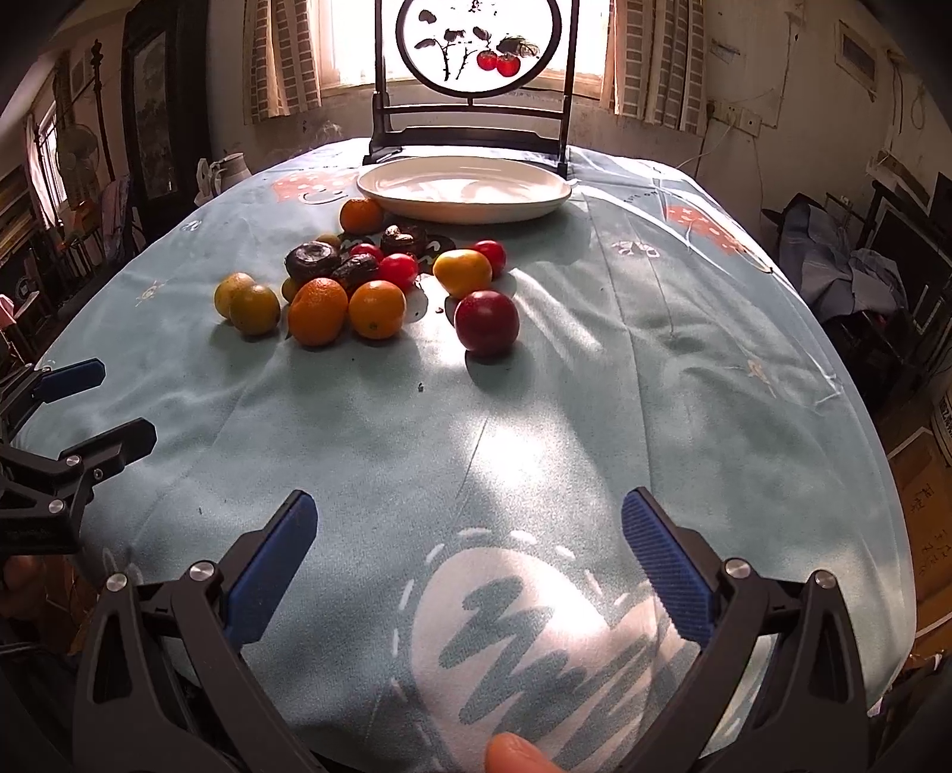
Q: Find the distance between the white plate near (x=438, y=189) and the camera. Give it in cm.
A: 42.4 cm
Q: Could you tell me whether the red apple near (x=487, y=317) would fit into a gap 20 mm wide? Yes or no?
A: no
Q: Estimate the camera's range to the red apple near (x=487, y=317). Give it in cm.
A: 20.8 cm
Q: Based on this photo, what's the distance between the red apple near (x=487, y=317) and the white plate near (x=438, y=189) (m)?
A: 0.310 m
